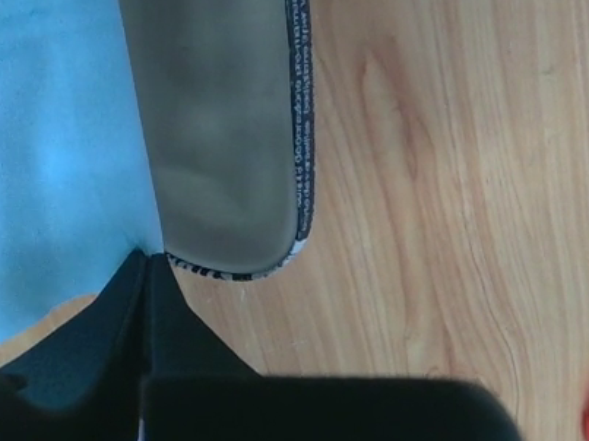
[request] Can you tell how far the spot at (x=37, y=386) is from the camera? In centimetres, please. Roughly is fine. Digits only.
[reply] 7
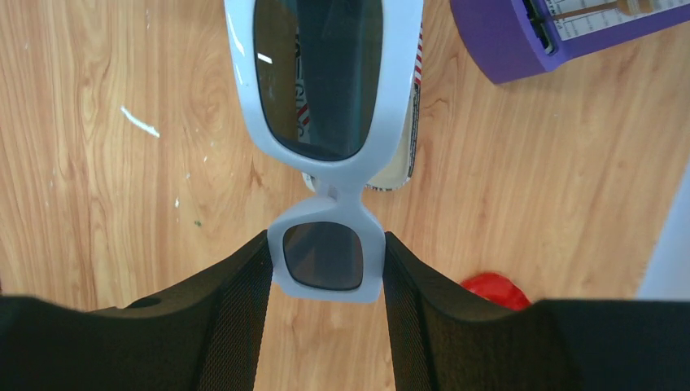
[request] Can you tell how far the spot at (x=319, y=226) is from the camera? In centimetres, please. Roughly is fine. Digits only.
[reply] 12
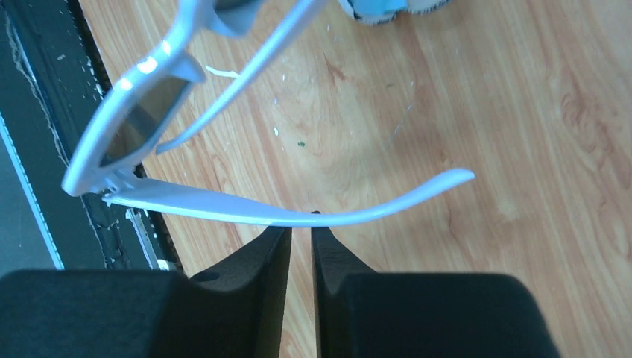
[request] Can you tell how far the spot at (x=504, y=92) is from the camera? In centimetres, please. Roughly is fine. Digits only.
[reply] 25
